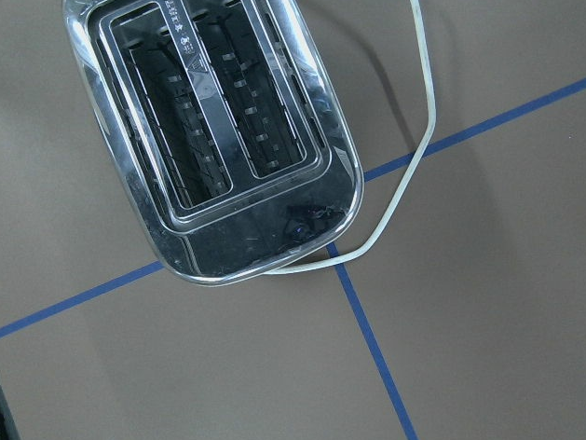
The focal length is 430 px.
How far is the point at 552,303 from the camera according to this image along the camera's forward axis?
44.1 centimetres

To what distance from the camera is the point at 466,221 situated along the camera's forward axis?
451 millimetres

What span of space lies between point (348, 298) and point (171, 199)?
24.0 centimetres

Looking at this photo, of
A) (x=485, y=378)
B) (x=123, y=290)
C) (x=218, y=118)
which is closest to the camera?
(x=218, y=118)

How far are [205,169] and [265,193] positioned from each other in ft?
0.43

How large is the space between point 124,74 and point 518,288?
0.41 meters

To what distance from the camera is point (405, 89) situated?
461 millimetres

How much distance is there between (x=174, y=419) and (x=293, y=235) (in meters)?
0.30

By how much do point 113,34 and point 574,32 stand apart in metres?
0.45

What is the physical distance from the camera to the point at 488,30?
45.8cm

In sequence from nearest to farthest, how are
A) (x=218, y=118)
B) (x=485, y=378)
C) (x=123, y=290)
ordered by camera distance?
(x=218, y=118) < (x=485, y=378) < (x=123, y=290)

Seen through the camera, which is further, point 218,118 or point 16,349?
point 16,349

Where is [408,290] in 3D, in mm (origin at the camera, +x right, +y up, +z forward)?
(121, -74, 453)

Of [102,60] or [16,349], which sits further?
[16,349]

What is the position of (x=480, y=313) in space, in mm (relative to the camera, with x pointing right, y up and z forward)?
(194, -97, 446)

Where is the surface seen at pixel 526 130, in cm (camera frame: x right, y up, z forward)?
(24.4, 9.4, 45.0)

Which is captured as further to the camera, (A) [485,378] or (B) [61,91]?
(B) [61,91]

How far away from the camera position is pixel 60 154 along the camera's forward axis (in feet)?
1.60

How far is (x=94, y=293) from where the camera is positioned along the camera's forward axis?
0.48 m

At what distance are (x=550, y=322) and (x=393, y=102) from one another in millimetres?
279

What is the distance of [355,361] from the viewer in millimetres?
454

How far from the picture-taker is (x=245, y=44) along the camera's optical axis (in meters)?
0.38

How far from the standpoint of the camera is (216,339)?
0.47 metres
